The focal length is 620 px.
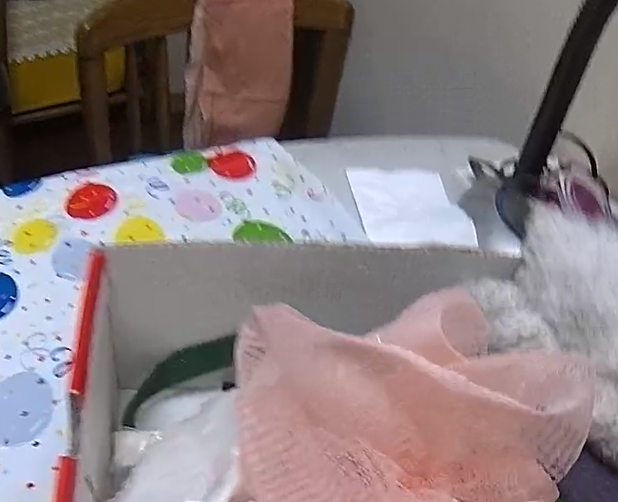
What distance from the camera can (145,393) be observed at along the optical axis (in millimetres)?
324

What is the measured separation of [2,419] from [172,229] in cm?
19.7

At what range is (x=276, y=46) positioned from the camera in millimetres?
954

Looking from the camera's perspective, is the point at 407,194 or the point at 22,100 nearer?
the point at 407,194

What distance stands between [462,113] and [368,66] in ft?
0.77

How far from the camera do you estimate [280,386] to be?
0.17 metres

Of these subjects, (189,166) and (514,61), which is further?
(514,61)

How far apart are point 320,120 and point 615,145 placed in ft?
1.96

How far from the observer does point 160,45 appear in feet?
3.02

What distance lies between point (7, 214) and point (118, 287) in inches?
8.94

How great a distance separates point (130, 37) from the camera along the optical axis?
33.57 inches

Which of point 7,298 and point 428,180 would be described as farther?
point 428,180

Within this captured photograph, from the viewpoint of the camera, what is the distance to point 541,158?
0.50 metres

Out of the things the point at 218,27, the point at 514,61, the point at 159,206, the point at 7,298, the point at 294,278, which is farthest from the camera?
the point at 218,27

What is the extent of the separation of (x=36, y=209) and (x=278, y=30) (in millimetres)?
588

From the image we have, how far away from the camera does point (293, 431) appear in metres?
0.17

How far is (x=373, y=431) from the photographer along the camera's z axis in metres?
0.16

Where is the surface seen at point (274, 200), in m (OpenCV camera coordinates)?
(-0.029, -0.041, 0.508)

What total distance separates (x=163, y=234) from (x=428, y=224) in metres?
0.21

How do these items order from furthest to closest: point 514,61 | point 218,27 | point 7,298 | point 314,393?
point 218,27 > point 514,61 > point 7,298 > point 314,393

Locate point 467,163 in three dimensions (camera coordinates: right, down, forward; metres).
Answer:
(0.154, -0.090, 0.602)

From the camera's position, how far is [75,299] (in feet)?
1.32

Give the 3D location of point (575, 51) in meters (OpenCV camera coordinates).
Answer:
(0.199, -0.161, 0.434)
